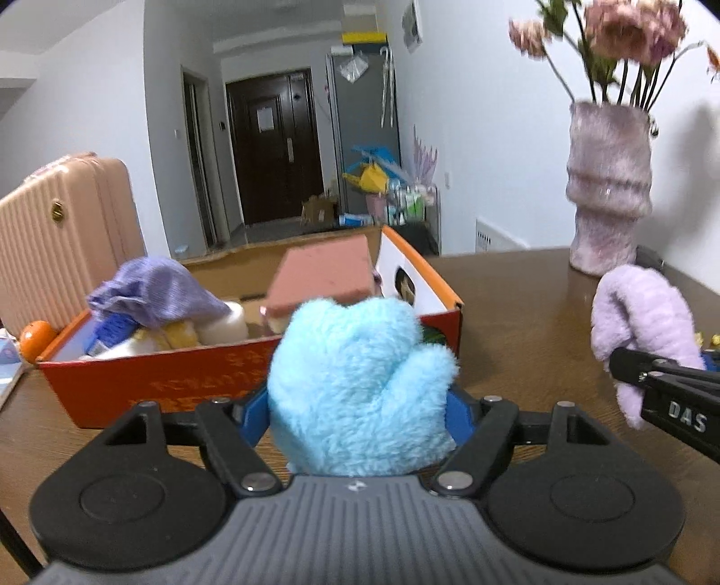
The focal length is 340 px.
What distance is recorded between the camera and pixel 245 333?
324 millimetres

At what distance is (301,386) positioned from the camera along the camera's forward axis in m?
0.12

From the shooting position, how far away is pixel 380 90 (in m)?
2.46

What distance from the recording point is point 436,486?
5.9 cm

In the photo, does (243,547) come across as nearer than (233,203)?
Yes

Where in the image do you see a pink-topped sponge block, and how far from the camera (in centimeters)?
(324, 279), 22.7 centimeters

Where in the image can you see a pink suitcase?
(59, 234)

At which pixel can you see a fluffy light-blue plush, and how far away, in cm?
[360,383], 12.5 cm

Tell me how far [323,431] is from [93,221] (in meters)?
0.41

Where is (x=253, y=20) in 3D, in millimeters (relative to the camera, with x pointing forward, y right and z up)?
(2780, -1240, 3297)

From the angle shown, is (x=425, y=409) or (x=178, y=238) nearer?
(x=425, y=409)

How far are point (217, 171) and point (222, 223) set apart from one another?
0.64 m

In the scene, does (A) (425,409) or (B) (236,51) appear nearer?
(A) (425,409)

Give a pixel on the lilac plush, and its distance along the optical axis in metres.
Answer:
[639, 324], 0.134 metres

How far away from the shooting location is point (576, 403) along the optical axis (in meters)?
0.20

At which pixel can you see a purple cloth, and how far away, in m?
(153, 293), 0.231 m

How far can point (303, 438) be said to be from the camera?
4.80 inches

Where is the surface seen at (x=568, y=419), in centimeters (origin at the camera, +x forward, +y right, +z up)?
(8.3, 6.4, -3.6)

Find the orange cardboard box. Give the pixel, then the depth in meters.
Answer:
(180, 383), 0.193 meters

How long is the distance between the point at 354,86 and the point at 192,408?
2.91 m

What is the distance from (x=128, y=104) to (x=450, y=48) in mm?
2359

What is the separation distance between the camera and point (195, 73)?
2.74 meters

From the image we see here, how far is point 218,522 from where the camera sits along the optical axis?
0.04 meters
